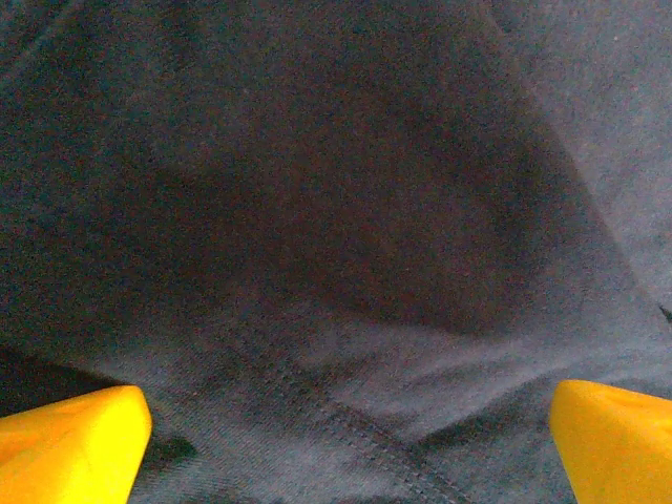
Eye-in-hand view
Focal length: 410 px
Along the camera's viewing axis, the spot at pixel (x=159, y=422) is 9.8 cm out.
The distance from the camera to the spot at pixel (x=506, y=135) is 10.8 cm.
The depth of the spot at pixel (x=606, y=91) is 11.6 cm.
The spot at pixel (x=41, y=233) lies at roughly 8.2 cm from the camera.
The spot at pixel (x=302, y=252) has a depth from the camera of 10.0 cm.
